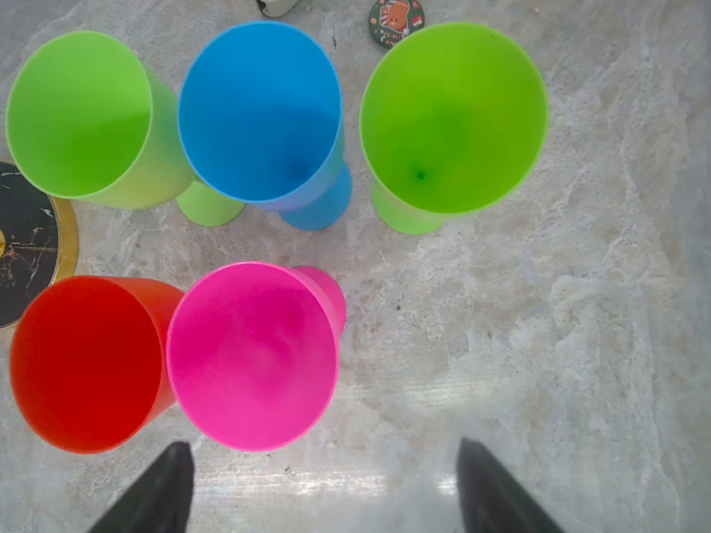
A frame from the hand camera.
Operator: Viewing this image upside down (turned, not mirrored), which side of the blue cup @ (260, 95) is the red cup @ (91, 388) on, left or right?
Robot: Right
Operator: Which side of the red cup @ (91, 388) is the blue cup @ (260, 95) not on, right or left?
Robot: Left
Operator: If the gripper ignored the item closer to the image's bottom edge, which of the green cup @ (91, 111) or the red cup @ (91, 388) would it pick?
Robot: The green cup
